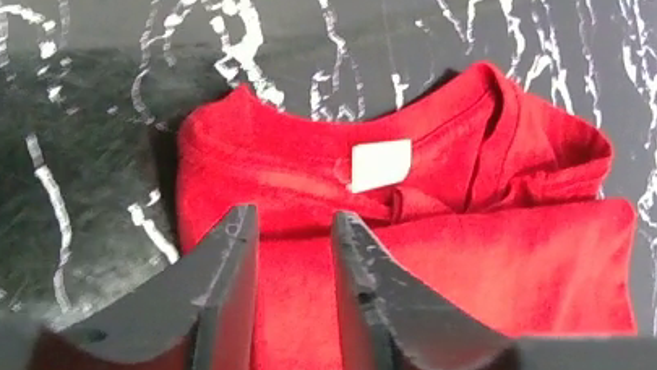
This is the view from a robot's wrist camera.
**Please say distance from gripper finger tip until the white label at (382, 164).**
0.122 metres

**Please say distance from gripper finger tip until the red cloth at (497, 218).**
0.169 metres

